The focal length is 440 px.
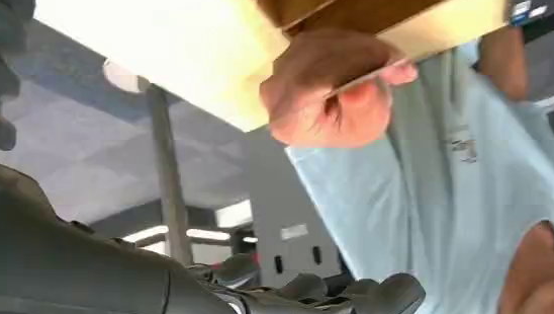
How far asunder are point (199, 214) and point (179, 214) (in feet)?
6.86

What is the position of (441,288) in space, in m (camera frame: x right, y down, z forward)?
(0.218, 0.174, 0.559)

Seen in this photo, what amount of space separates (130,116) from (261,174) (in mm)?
1058

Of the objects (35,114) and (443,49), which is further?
(35,114)

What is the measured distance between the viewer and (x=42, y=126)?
6.423ft

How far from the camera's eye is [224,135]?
2418 mm

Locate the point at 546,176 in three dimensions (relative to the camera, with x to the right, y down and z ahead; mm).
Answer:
(371, 27, 575)

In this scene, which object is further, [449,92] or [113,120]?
[113,120]

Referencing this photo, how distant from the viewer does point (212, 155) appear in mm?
2643

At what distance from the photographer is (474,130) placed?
0.60 m

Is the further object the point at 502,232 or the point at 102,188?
the point at 102,188

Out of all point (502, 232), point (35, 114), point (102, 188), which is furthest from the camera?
point (102, 188)

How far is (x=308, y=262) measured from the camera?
1087mm

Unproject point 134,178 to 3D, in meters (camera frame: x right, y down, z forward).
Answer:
(-0.848, 0.134, 2.688)

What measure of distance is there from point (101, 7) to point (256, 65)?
7.86 inches

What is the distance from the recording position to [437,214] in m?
0.58

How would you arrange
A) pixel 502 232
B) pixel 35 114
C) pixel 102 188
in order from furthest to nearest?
1. pixel 102 188
2. pixel 35 114
3. pixel 502 232

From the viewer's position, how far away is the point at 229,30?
19.15 inches

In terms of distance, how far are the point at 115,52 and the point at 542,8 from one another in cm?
52.6

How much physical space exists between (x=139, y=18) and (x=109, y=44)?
0.05 meters

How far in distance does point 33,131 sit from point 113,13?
1.81 meters

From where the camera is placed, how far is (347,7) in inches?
12.07

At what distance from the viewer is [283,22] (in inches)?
11.77
